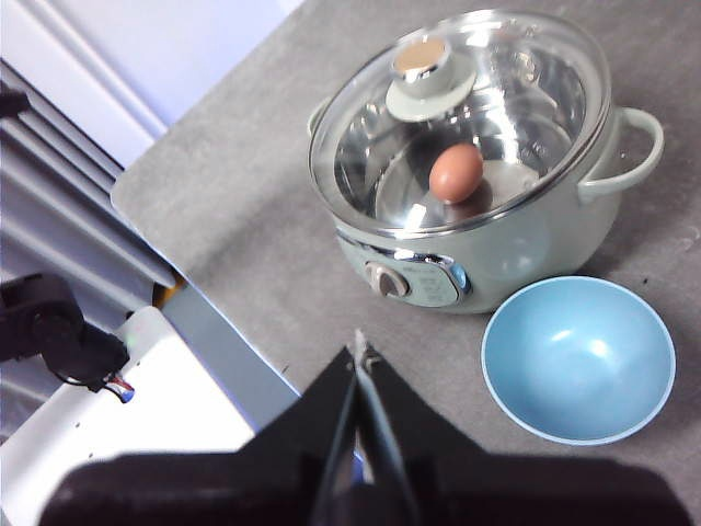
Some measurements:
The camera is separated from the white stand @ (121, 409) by 0.541 m.
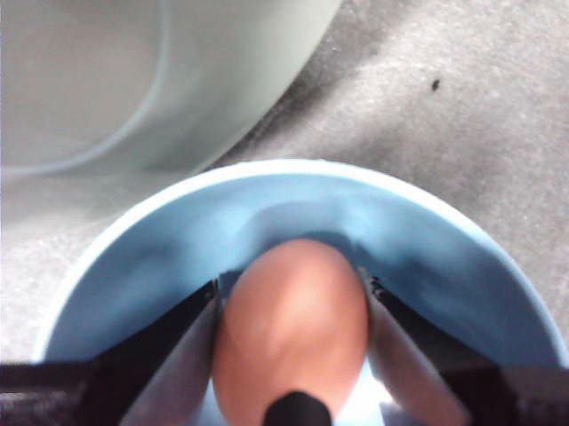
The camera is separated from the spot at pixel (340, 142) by 0.141 m.
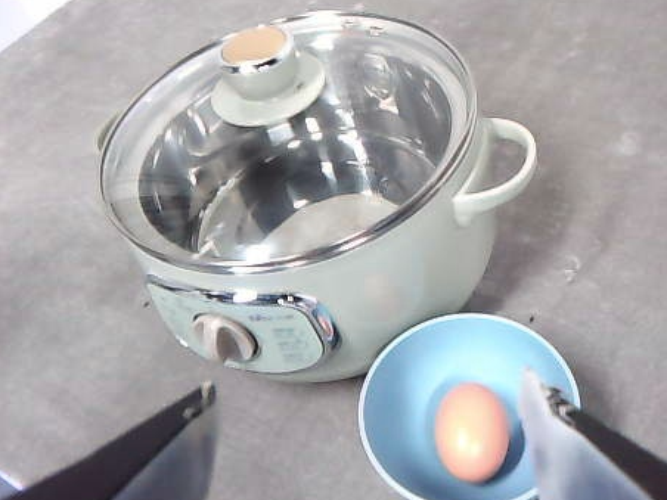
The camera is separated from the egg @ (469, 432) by 0.361 m.
